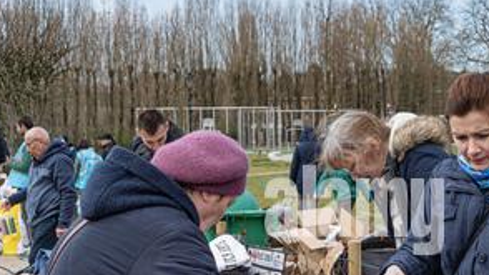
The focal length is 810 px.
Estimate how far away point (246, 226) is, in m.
6.070
